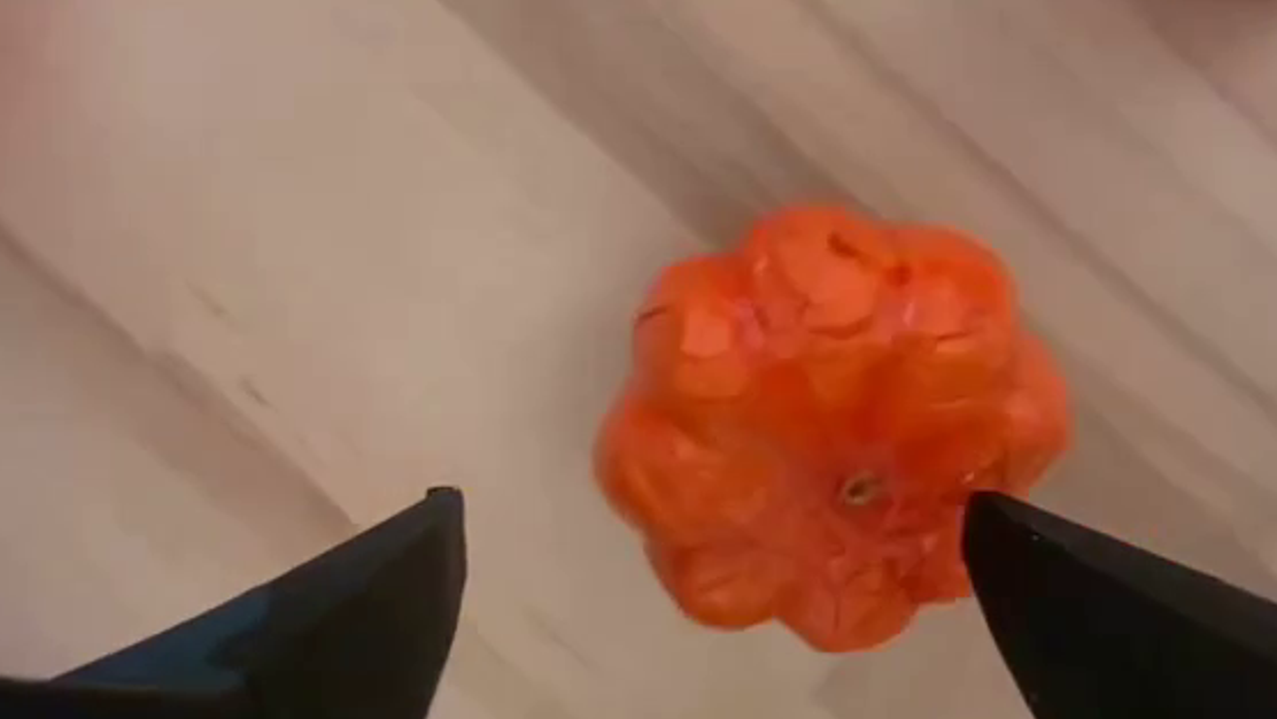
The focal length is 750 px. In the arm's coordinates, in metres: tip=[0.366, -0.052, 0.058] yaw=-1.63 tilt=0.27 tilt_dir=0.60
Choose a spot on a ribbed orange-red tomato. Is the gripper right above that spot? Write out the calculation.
Ribbed orange-red tomato: at (834, 458)
Going straight down, the gripper lands at: (727, 511)
Offset right in the picture ≈ 0.016 m
Offset up in the picture ≈ 0.008 m
Picture right, in the arm's axes = (cos(yaw), sin(yaw)) = (cos(-1.63), sin(-1.63)) = (-0.059, -0.998)
Picture up, in the arm's axes = (-sin(yaw), cos(yaw)) = (0.998, -0.059)
Move = offset right · picture right + offset up · picture up = 0.016 · (-0.059, -0.998) + 0.008 · (0.998, -0.059) = (0.007, -0.016) m
Target = tip + move = (0.366, -0.052) + (0.007, -0.016) = (0.373, -0.068) m
Length of the move = √(0.007² + (-0.016)²) = 0.017 m
Lined up (within 0.02 m)? 0.017 < 0.02, so yes
